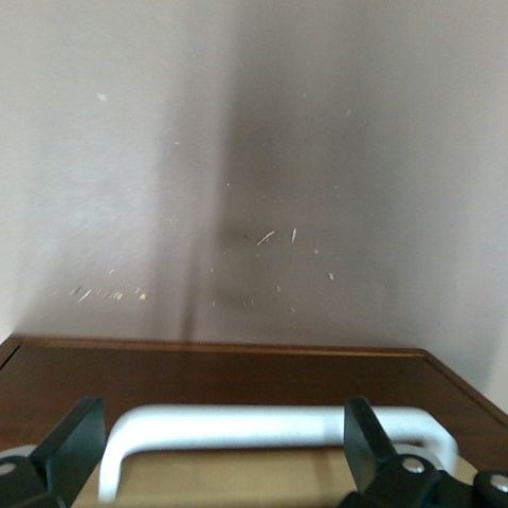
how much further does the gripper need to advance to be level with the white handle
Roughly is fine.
8 millimeters.
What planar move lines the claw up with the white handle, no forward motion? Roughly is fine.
Left by 33 millimeters, down by 10 millimeters.
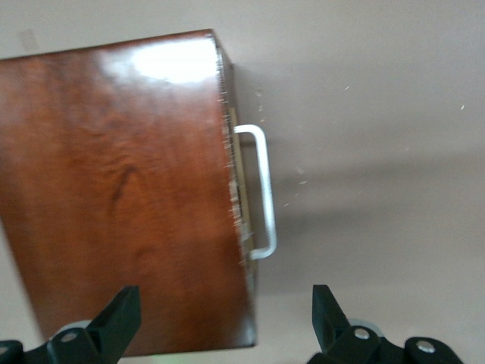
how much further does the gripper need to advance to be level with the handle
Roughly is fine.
202 millimeters.
